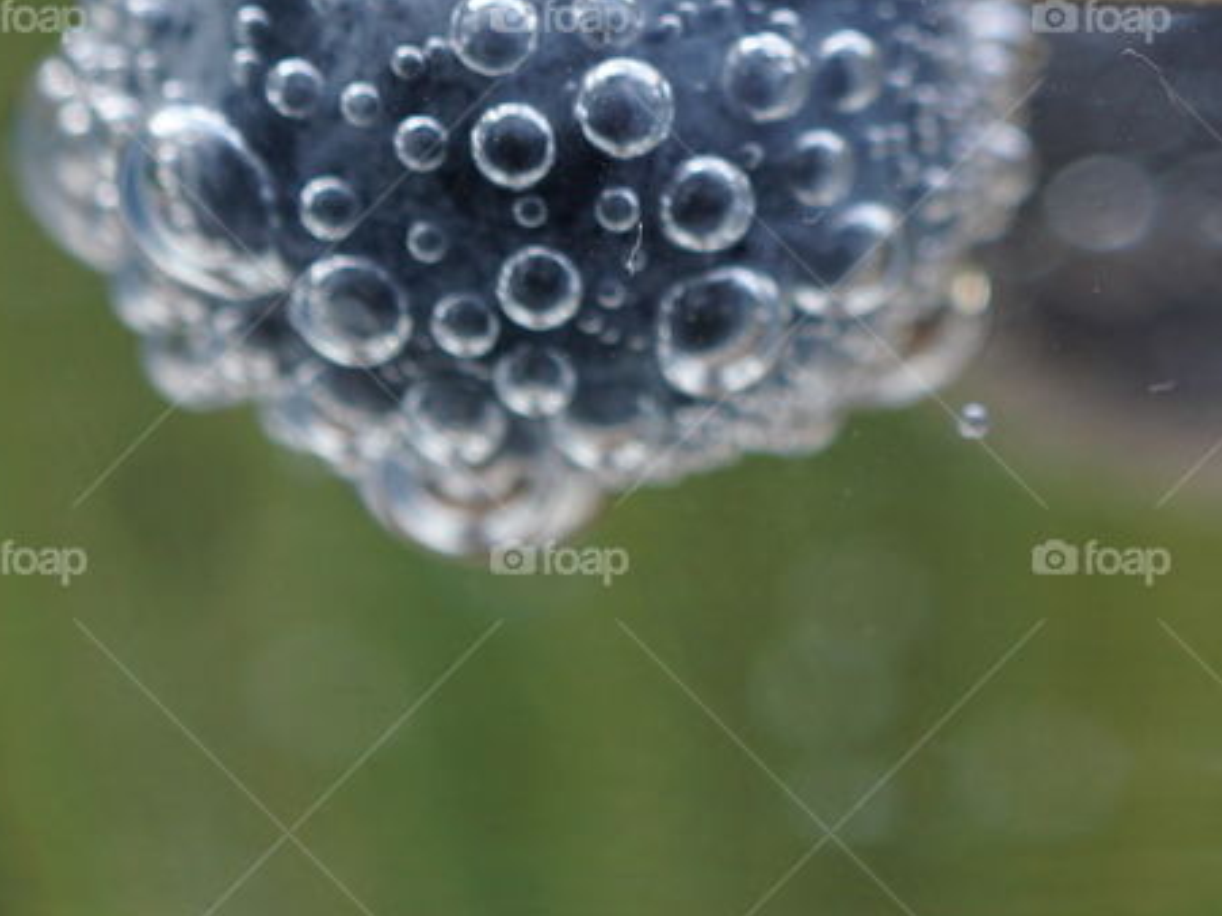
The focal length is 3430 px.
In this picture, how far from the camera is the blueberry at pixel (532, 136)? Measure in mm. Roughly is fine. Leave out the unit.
52
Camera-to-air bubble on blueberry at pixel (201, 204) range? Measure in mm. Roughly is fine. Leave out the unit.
54
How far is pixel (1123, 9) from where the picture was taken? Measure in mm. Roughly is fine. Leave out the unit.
52
